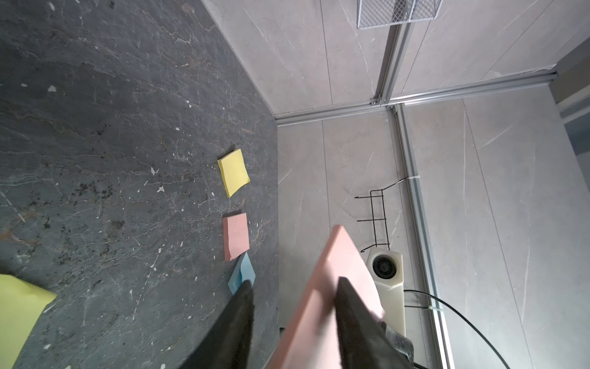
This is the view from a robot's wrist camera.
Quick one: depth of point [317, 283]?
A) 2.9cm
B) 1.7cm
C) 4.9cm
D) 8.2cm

D

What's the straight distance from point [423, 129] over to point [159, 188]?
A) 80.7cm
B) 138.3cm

A

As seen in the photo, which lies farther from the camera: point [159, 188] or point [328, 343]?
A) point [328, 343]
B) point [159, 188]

B

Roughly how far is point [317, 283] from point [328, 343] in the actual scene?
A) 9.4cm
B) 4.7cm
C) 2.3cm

C

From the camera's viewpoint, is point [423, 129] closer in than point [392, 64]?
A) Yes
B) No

B

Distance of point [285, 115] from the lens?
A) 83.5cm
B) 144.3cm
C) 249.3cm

A

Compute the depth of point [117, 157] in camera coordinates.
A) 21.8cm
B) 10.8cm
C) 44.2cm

A

